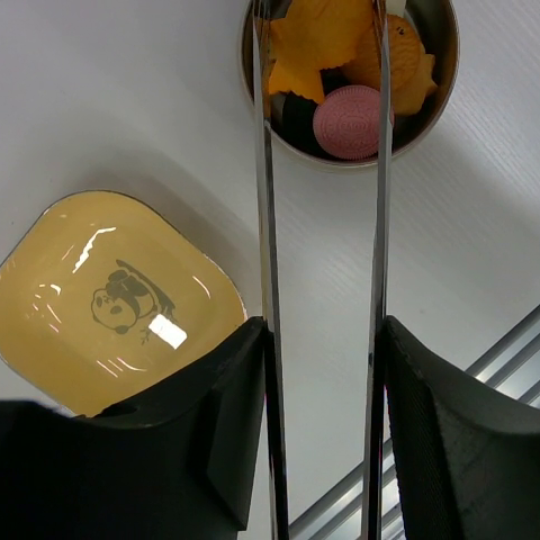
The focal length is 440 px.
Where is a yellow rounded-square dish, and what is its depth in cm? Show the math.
Position in the image: (102, 303)
Edge pixels: (39, 387), (175, 230)
Apparent size = √((175 − 39)² + (387 − 230)²) = 208 px
Actual size ≈ 13.5 cm
Distance from the camera = focal length × actual size / apparent size = 440 × 13.5 / 208 = 28.6 cm
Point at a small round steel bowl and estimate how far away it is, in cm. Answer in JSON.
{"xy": [432, 17], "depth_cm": 22.6}
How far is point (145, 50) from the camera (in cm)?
26.1
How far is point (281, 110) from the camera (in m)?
0.240
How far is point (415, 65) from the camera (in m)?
0.233
